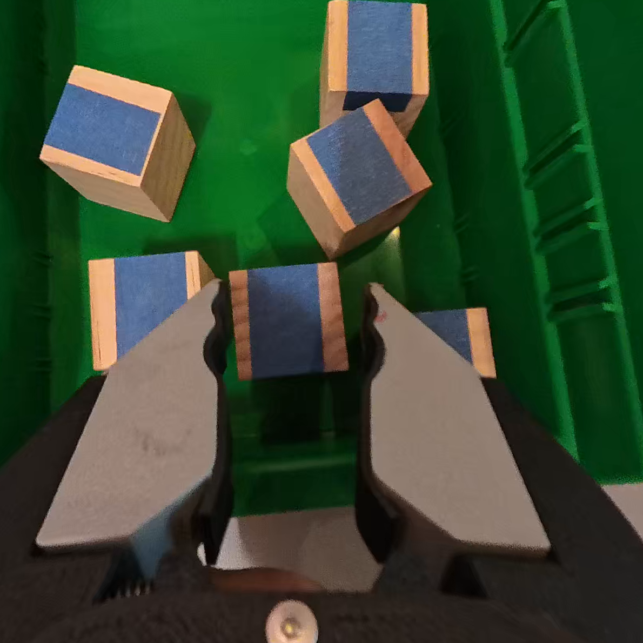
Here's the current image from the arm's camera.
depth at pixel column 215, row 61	205 millimeters
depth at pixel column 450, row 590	67 millimeters
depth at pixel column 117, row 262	149 millimeters
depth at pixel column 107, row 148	154 millimeters
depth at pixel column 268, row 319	150 millimeters
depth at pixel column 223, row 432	79 millimeters
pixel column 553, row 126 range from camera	143 millimeters
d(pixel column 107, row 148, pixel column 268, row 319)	86 millimeters
